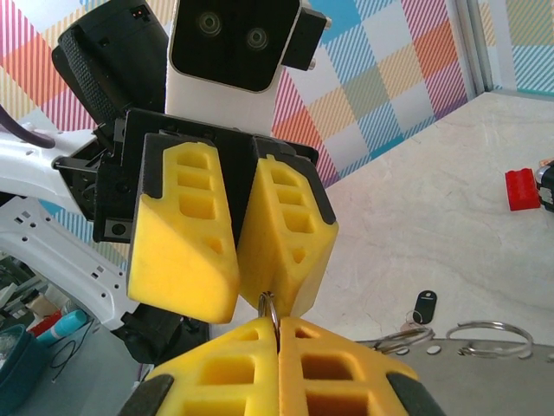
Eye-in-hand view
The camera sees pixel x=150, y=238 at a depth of 4 in.
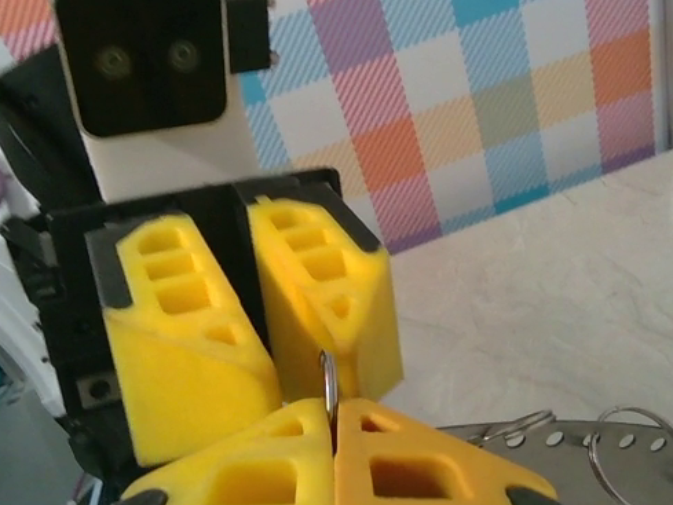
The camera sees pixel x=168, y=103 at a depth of 6 in.
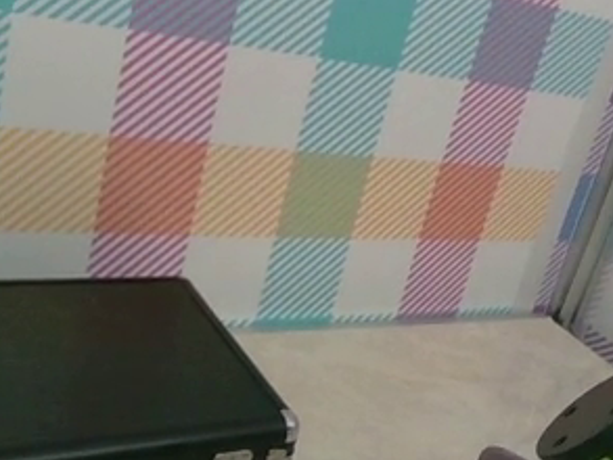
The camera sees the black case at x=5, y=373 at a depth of 20 in.
